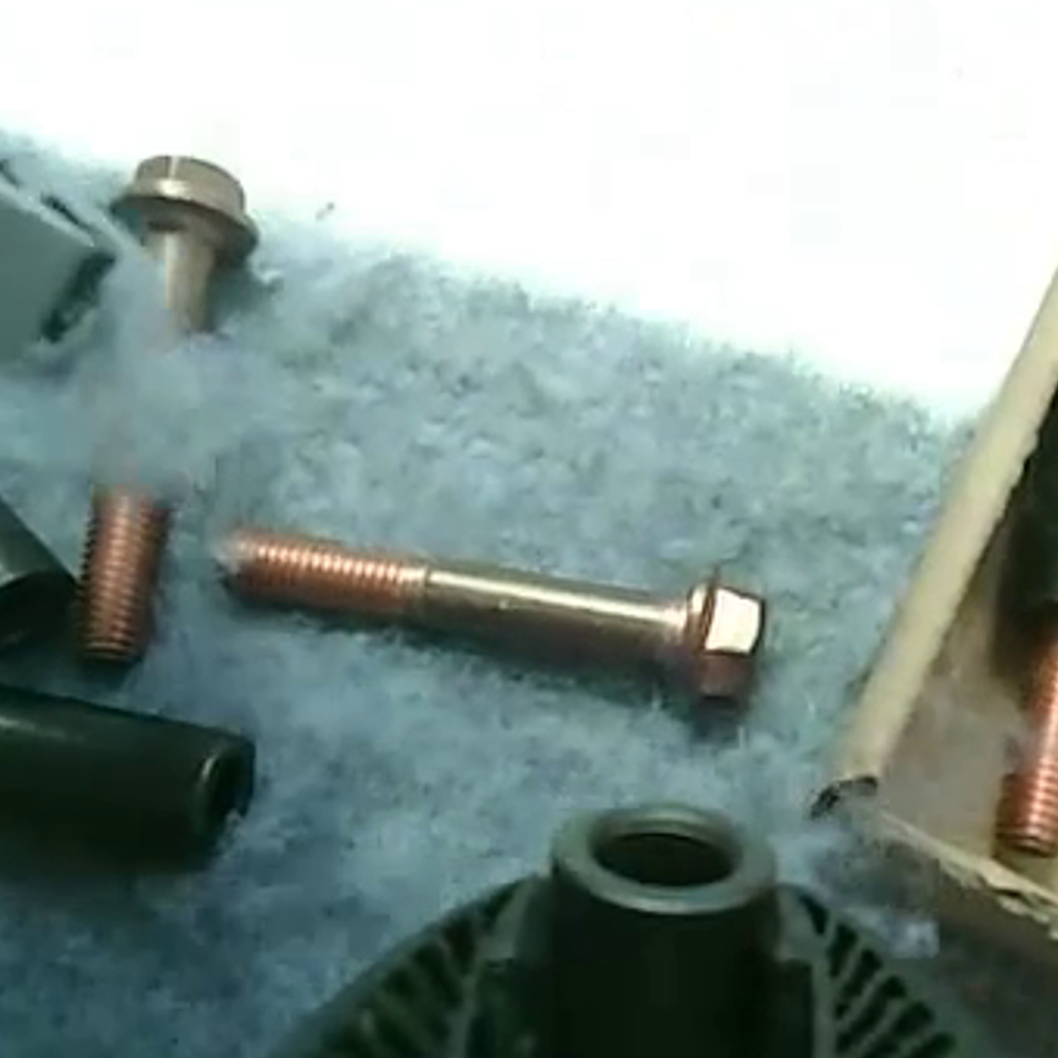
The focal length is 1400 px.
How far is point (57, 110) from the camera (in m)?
0.22
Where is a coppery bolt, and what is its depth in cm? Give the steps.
Pixel: (700, 635)
Endpoints: (232, 535), (760, 648)
Size in the image = √((760 − 232)² + (648 − 535)²) = 540 px
Physical size ≈ 7.4 cm
Distance = focal length × physical size ÷ size in the image = 1400 × 7.4 ÷ 540 = 19.2 cm
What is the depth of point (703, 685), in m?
0.18
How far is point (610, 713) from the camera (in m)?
0.19
